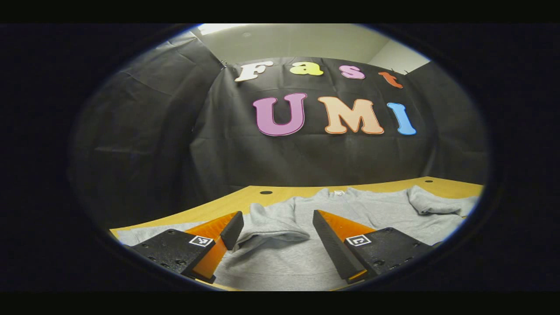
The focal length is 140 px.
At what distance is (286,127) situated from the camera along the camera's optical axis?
2.559 feet

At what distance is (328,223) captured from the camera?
10.6cm

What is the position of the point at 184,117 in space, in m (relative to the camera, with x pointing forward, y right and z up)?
(0.644, -0.562, 0.290)

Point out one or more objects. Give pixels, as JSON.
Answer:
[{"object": "folded sleeve", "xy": [271, 225]}]

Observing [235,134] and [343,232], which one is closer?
[343,232]

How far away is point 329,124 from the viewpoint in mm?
734

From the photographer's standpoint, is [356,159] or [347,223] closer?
[347,223]

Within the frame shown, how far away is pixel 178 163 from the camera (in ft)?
2.125

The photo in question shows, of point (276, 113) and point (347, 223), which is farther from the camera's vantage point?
point (276, 113)

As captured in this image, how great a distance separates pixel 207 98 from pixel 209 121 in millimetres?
227

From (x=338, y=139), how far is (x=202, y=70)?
104.0 cm

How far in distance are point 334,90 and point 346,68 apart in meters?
0.306

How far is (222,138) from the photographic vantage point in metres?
0.803

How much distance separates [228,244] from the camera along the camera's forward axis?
0.092 metres

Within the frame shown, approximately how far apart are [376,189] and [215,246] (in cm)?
68.0

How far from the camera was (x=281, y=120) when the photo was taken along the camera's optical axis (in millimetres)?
789

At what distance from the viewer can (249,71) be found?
32.80 inches

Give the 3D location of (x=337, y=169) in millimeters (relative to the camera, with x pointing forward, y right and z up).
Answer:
(719, 317, -53)
